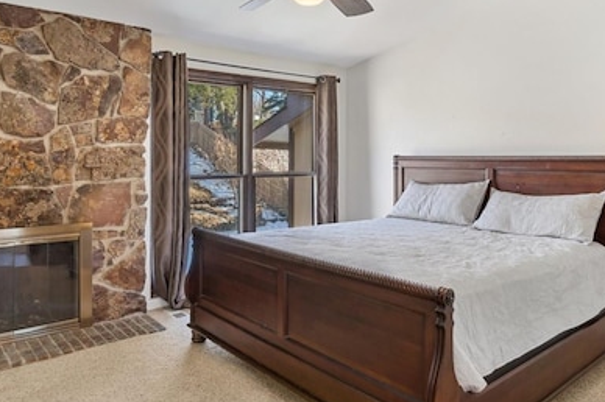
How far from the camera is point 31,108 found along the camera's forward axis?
350 cm

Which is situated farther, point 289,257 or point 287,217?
point 287,217

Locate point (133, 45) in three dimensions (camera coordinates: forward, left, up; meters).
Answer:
(3.90, 1.39, 1.28)

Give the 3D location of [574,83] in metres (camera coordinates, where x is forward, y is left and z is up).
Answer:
(3.58, -2.09, 0.91)

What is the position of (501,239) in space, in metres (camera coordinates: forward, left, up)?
(3.25, -1.35, -0.25)

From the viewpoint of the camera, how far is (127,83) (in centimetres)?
390

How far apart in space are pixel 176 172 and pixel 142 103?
25.0 inches

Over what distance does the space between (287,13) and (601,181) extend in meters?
2.68

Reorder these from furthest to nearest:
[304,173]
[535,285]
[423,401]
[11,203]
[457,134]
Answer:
1. [304,173]
2. [457,134]
3. [11,203]
4. [535,285]
5. [423,401]

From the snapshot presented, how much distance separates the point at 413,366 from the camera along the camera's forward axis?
199cm

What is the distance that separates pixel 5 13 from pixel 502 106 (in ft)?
12.8

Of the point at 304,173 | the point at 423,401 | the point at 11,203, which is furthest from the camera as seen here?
the point at 304,173

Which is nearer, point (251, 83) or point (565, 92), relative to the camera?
point (565, 92)

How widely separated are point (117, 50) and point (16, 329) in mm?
2214

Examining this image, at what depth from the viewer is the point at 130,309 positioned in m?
4.06

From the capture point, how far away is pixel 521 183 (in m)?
3.82

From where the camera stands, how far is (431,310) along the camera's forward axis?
1.89m

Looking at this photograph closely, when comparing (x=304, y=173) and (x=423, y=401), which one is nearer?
(x=423, y=401)

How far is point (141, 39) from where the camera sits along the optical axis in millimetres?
3932

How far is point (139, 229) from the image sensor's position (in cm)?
407

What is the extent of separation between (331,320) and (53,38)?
2897 mm

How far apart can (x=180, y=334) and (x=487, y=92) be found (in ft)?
10.6

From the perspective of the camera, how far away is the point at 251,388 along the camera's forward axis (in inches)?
110
